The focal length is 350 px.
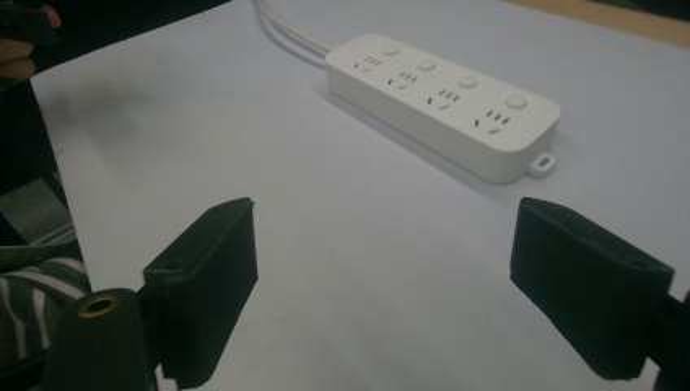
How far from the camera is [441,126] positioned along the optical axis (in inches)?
9.75

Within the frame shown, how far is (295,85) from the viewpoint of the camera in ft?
1.18

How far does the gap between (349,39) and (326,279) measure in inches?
11.89

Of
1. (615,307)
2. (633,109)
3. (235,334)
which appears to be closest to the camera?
(615,307)

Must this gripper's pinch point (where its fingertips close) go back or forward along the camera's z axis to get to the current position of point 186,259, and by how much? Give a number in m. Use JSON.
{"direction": "back", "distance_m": 0.045}

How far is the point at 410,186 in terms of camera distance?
252 mm

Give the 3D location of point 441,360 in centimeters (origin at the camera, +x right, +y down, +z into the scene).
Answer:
(4.9, 8.2, 17.5)

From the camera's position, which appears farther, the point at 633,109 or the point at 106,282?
the point at 633,109

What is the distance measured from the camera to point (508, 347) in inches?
6.87

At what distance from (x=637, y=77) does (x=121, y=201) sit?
0.44 metres

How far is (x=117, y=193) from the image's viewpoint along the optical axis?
0.28 m

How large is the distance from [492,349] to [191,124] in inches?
12.15

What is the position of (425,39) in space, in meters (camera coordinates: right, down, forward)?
(0.089, -0.171, 0.384)

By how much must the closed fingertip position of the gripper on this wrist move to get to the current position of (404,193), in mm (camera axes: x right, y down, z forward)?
(34, -11, 136)

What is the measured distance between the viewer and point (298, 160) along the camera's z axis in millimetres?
284

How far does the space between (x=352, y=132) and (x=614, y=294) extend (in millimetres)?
247

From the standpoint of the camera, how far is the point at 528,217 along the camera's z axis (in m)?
0.09

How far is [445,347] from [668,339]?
127mm

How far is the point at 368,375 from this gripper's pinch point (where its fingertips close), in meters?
0.10

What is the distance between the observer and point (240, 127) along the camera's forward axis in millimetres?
323

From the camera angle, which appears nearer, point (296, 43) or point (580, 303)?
point (580, 303)

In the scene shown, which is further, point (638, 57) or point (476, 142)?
point (638, 57)

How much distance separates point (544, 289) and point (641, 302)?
0.071 feet

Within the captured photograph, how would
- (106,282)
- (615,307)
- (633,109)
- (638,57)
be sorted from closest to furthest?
(615,307)
(106,282)
(633,109)
(638,57)

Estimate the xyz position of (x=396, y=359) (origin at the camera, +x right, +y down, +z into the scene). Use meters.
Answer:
(0.027, 0.082, 0.178)

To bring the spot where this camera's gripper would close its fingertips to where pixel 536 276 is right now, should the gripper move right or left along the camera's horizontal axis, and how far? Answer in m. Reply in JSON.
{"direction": "right", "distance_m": 0.039}

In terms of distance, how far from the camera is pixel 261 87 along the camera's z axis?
0.36 meters
